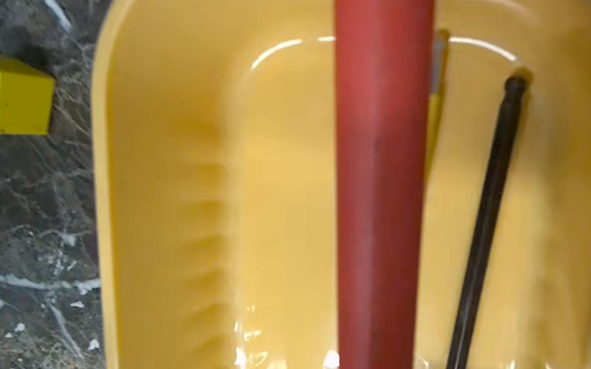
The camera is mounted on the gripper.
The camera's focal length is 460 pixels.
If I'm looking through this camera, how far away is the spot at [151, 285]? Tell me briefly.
18.6 centimeters or so.
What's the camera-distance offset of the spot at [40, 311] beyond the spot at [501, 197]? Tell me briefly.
Approximately 12.7 centimeters.
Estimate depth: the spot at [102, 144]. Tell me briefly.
Estimated at 16.6 centimeters.
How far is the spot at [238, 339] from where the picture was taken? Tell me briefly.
Looks like 22.6 centimeters.
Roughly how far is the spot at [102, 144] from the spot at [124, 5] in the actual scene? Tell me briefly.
Estimated: 4.2 centimeters.
